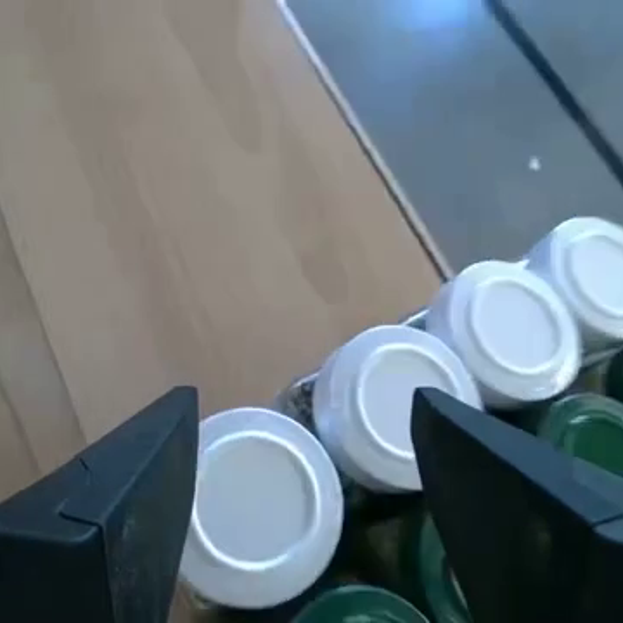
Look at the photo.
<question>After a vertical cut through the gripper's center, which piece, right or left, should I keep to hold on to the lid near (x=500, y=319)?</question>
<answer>Right</answer>
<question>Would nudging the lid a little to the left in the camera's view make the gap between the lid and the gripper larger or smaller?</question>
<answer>Smaller</answer>
